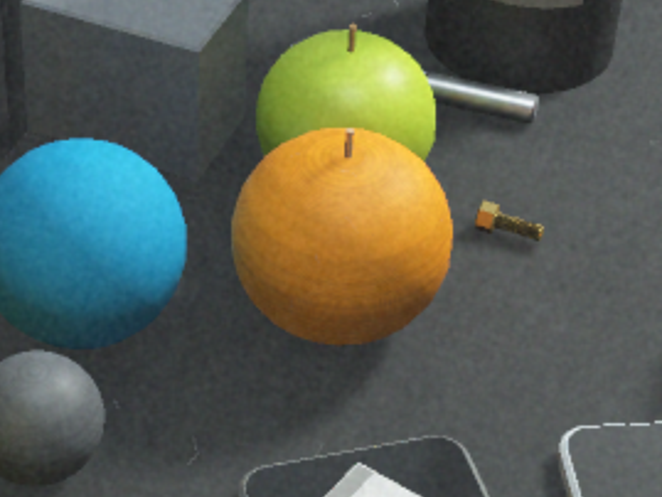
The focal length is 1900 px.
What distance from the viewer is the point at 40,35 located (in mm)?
667

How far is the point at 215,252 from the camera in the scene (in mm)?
655

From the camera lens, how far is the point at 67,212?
57.2cm

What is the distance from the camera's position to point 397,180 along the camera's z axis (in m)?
0.590

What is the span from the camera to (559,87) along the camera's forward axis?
73.6cm

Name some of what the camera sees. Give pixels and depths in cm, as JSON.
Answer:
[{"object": "block", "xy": [136, 57], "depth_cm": 65.7}, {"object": "ball", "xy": [35, 419], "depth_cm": 54.5}]

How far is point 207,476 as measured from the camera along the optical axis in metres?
0.578
